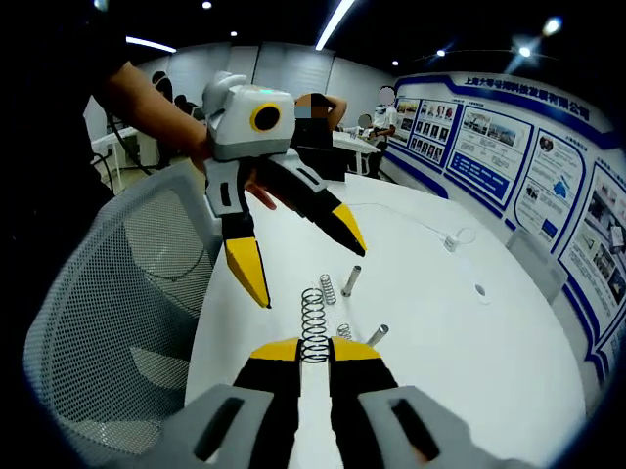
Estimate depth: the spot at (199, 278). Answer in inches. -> 12.3 inches
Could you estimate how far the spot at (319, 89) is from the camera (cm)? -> 357.9 centimetres
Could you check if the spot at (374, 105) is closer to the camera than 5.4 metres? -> Yes
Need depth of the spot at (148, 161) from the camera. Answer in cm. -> 231.3 centimetres
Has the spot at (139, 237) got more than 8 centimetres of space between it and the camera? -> Yes
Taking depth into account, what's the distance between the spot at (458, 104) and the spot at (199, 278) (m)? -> 3.418 metres
